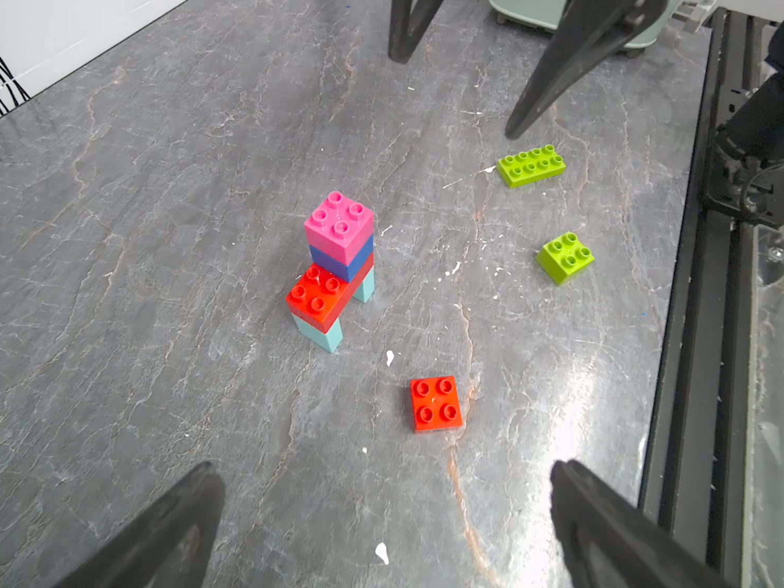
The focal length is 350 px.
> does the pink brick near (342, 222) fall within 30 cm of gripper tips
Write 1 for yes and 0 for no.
1
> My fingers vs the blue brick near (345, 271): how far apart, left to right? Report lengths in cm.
left: 2.7
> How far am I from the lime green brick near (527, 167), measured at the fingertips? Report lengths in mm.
337
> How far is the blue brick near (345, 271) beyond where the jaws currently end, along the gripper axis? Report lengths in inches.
5.7
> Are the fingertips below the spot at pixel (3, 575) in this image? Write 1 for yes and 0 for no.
0
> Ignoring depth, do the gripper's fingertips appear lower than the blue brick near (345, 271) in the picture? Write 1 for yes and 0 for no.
1
